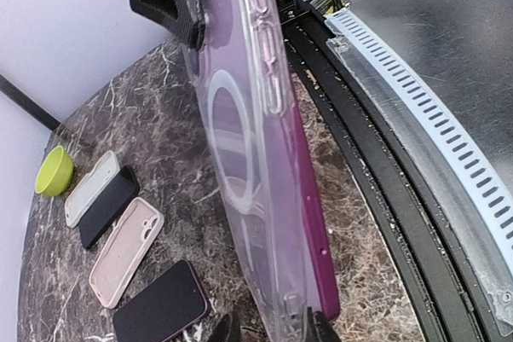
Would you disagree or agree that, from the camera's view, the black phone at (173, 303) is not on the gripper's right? agree
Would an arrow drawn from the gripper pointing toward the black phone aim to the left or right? left
